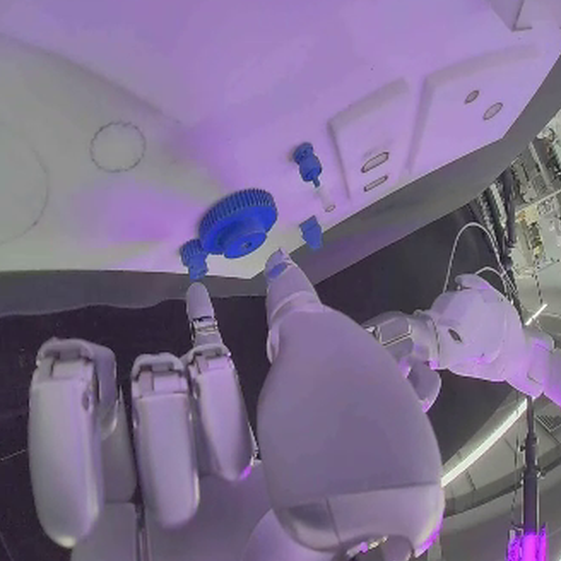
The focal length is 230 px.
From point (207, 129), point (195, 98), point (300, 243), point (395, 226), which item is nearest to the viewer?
point (195, 98)

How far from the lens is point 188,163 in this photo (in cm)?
10.7

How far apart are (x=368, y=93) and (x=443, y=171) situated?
21.7 cm

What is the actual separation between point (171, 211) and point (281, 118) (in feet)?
0.250

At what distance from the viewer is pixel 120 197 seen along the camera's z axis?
98 millimetres

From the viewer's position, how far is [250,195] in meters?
0.150

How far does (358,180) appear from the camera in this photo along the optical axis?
18.6 centimetres

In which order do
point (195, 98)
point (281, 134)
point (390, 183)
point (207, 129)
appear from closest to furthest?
point (195, 98) → point (207, 129) → point (281, 134) → point (390, 183)

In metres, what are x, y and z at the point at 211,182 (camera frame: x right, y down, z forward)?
(-0.039, -0.047, 0.127)

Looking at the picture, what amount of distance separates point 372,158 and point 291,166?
0.206ft

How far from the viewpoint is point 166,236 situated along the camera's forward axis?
15.1cm

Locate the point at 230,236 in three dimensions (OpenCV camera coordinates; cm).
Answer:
(-3.5, -2.5, 15.9)

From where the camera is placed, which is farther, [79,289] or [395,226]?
[395,226]

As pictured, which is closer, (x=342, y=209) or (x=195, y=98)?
(x=195, y=98)

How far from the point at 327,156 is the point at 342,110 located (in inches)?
1.43

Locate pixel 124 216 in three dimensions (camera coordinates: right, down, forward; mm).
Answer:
(-85, -32, 110)

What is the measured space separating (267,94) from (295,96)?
0.047 ft

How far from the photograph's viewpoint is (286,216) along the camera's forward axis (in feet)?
0.701

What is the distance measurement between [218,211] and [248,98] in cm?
6.9

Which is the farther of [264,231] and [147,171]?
[264,231]

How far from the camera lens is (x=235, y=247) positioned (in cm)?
17.0

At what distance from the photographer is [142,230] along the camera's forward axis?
0.423 feet

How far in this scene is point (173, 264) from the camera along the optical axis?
0.630ft
